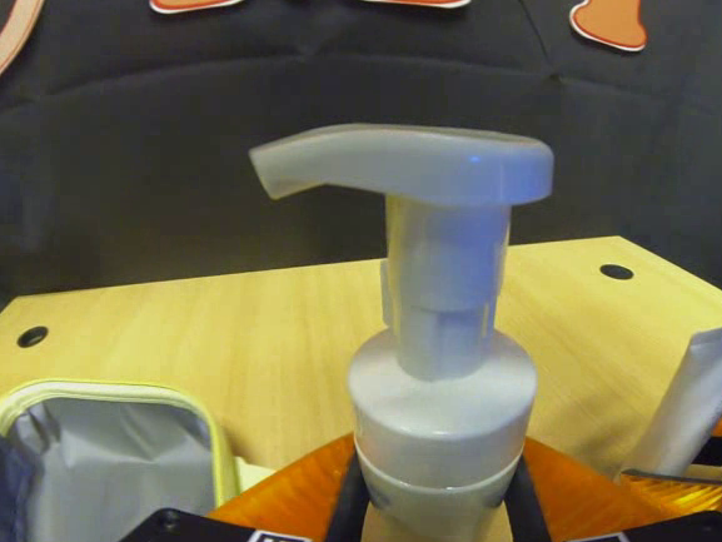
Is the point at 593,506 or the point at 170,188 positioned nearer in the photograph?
the point at 593,506

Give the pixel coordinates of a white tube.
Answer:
(697,397)

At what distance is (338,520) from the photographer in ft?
0.278

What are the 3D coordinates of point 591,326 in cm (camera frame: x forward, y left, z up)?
(40.4, -26.4, -7.4)

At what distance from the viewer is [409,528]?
0.365 feet

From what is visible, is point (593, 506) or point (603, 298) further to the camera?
point (603, 298)

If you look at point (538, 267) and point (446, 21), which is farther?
point (538, 267)

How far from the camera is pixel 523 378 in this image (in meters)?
0.093

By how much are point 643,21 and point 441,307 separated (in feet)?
2.244

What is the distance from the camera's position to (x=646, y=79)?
463mm

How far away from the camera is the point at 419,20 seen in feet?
1.369

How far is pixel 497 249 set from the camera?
77 millimetres

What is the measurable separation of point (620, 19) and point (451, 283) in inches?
25.22

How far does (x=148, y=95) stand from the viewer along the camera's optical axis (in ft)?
1.306

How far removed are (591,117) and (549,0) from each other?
0.225 metres

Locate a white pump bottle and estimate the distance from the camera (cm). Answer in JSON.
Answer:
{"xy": [441, 366], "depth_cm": 9.1}

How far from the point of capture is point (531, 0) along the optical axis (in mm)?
384

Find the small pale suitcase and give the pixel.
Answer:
(65, 466)

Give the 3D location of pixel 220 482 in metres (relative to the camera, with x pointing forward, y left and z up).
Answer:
(0.189, 0.086, -0.133)

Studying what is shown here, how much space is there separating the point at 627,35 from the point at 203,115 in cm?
62.4
